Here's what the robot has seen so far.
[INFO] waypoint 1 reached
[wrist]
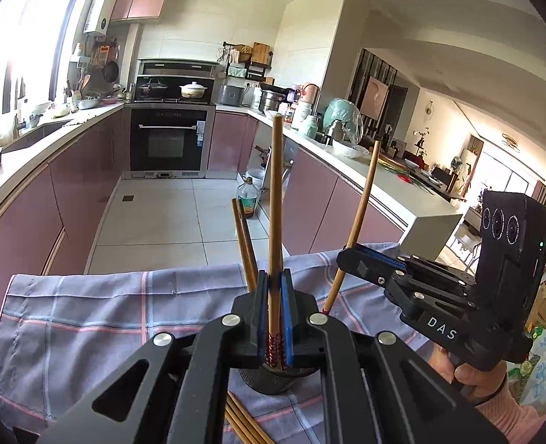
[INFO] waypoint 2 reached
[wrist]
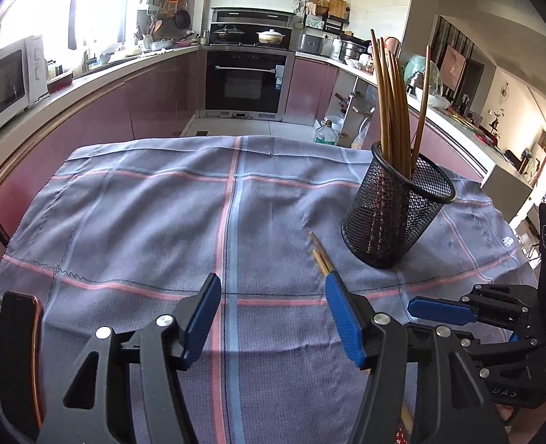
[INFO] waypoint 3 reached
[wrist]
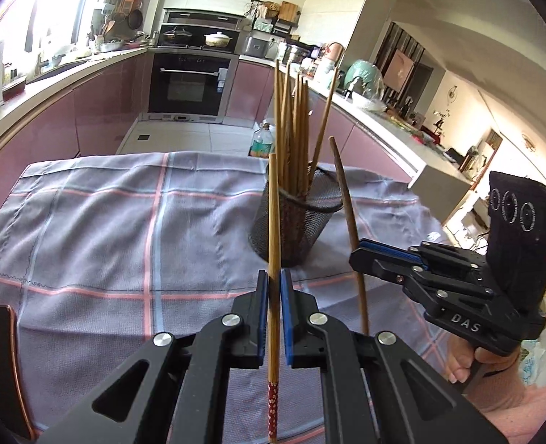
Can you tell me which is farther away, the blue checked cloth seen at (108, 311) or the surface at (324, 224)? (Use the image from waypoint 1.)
surface at (324, 224)
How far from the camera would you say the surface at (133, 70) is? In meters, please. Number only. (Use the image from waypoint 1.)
1.64
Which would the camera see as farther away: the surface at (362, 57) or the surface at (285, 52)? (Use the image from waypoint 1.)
surface at (362, 57)
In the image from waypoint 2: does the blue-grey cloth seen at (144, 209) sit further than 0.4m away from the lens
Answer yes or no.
no
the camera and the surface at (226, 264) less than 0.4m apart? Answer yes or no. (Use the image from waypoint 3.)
yes
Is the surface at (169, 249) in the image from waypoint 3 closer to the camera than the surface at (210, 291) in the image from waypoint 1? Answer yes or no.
yes
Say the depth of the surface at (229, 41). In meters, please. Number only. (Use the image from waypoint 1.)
1.90
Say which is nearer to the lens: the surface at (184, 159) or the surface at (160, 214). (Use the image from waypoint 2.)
surface at (160, 214)
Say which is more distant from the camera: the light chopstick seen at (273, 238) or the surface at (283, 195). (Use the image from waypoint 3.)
surface at (283, 195)
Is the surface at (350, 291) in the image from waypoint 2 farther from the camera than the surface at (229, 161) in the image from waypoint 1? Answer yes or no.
no
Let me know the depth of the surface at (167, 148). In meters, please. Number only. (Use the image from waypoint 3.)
1.61
